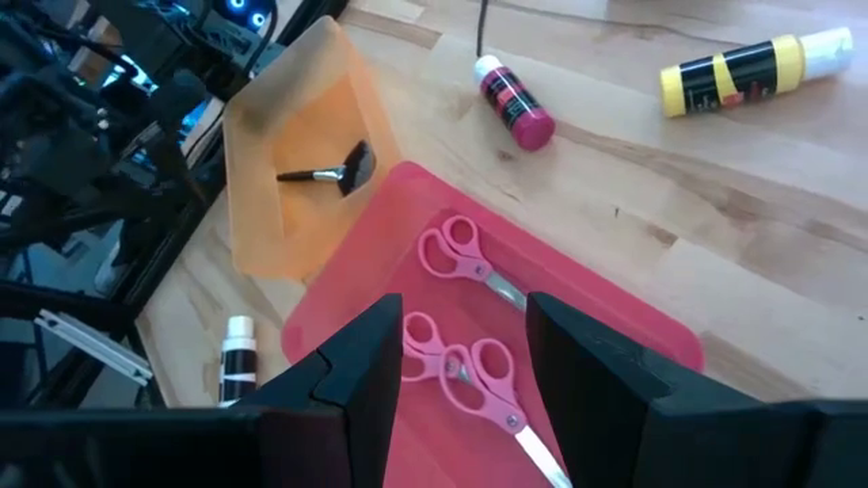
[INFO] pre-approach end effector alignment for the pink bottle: 6.2 centimetres to the right, 2.5 centimetres up
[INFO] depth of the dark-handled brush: 46.8 centimetres
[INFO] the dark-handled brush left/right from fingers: 9.8 centimetres to the left
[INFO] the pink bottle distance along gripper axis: 26.4 centimetres
